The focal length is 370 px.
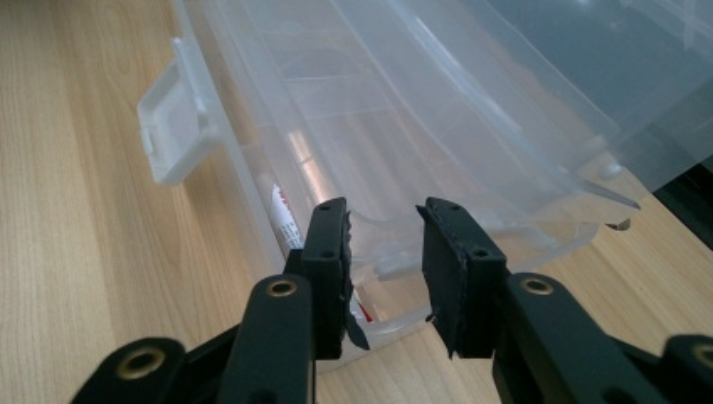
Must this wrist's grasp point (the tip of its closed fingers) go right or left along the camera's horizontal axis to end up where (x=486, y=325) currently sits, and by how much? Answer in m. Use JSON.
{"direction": "right", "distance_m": 0.019}

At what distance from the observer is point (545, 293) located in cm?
6.7

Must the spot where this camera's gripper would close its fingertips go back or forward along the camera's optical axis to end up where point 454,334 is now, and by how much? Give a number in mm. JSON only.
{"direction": "back", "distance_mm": 34}

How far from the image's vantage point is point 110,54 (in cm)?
32.1

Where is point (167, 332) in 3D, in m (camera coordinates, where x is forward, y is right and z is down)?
(0.207, -0.107, 0.074)

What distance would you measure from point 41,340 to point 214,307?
0.085 metres

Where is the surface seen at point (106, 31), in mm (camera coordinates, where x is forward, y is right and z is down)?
(336, -231, -158)

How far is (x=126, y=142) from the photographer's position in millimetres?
273

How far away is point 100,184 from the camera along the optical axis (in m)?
0.248

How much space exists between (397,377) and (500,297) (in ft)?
0.579

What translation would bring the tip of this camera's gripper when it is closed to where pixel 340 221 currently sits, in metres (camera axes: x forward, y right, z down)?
(-0.018, -0.013, -0.002)

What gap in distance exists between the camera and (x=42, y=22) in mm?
322

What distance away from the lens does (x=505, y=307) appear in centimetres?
6.9

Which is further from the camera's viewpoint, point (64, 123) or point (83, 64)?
point (83, 64)

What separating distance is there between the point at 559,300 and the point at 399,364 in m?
0.185

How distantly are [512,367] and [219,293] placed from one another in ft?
0.646

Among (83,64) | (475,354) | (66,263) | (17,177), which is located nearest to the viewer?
(475,354)

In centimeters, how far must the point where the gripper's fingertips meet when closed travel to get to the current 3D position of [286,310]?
5.5

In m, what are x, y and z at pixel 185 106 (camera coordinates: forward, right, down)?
(0.202, -0.094, -0.053)

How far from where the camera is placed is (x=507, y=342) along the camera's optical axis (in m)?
0.070

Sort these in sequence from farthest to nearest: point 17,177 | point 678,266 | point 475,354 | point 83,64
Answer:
point 678,266
point 83,64
point 17,177
point 475,354

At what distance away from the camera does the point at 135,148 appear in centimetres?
27.1

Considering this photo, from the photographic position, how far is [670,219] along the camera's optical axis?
38.7 cm

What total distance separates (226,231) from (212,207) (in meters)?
0.022

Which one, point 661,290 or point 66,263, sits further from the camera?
point 661,290

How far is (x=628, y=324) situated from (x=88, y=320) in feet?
1.249

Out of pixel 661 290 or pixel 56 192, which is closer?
pixel 56 192
